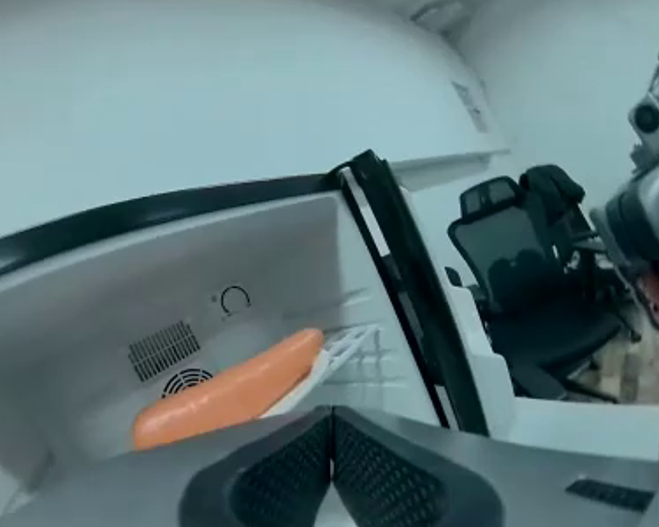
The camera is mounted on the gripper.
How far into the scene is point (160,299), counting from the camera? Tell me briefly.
I'd estimate 30.8 cm.
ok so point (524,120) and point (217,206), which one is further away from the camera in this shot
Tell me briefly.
That's point (524,120).
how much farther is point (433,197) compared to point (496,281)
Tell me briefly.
Looks like 42.6 cm.
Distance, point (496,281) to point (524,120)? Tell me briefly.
They're about 220.4 cm apart.
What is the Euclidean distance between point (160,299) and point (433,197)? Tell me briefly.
Somewhere around 160.6 cm.
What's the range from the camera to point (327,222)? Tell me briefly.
It's about 29.8 cm away.
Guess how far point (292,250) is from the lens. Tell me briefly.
It's 34.2 cm away.
